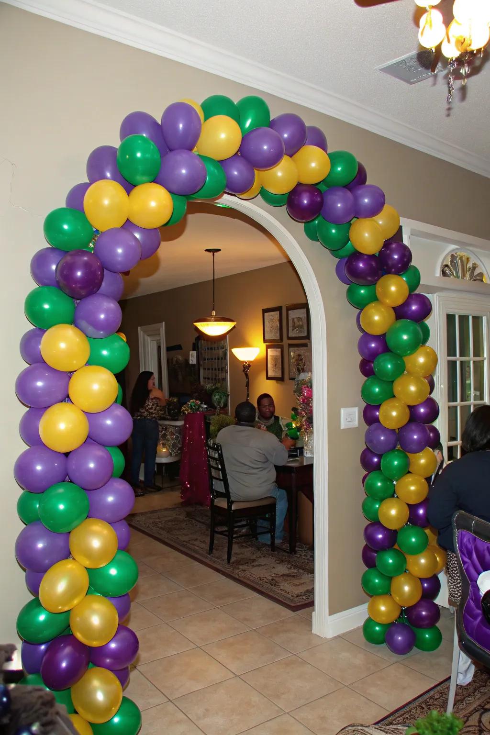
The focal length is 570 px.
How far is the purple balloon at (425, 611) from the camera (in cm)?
305.3
